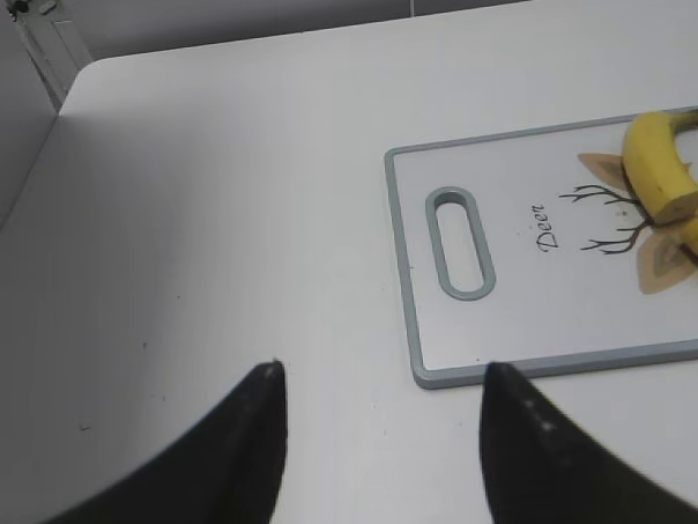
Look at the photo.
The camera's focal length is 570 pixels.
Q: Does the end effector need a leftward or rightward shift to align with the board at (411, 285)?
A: right
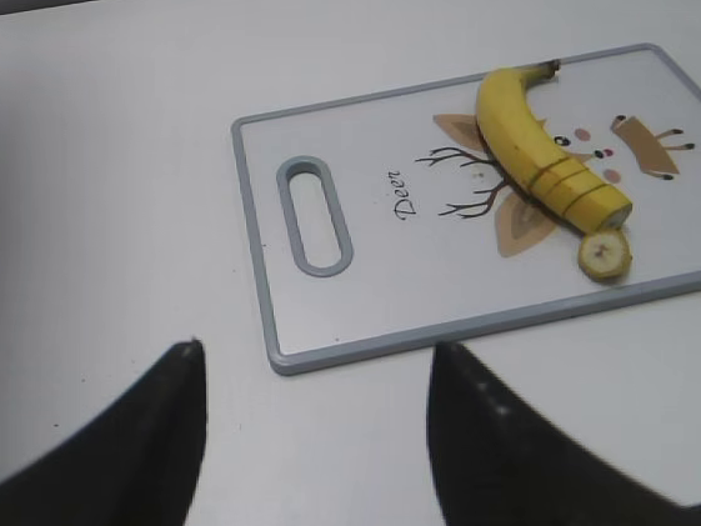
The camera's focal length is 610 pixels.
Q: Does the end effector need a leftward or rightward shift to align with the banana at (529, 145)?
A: right
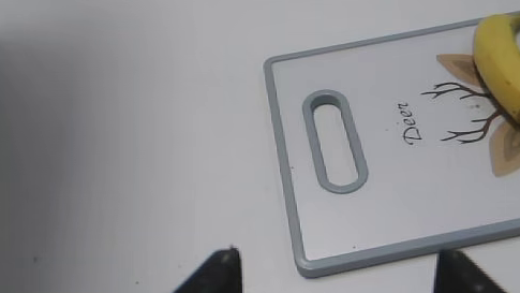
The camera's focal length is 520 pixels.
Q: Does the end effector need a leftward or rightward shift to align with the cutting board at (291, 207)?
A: left
